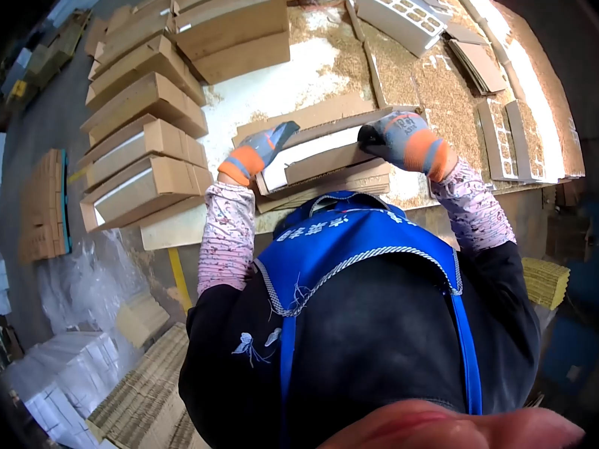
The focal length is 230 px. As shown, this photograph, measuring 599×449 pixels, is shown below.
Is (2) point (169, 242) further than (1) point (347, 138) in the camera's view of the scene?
Yes

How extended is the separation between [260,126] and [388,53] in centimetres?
50.5

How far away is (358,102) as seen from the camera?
21.90 inches

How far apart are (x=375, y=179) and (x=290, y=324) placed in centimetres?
48.1

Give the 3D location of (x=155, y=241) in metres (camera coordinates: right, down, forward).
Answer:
(-0.513, 0.063, 0.701)

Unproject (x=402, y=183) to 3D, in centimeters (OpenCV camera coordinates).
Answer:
(32.2, -12.7, 66.5)

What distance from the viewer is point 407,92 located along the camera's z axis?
0.576 metres

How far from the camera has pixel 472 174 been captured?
23.5 cm

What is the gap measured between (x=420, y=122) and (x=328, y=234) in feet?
0.661

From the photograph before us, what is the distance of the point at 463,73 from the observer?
540 millimetres

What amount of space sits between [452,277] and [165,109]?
0.610 meters

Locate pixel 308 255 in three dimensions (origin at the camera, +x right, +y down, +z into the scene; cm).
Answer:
(1.0, 3.6, 26.8)

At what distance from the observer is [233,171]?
0.326 m

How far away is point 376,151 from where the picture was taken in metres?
0.302

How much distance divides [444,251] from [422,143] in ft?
0.470

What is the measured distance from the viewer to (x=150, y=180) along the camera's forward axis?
15.67 inches

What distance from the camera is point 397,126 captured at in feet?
0.838

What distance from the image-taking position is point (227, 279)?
1.156ft

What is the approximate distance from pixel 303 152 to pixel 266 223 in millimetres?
300
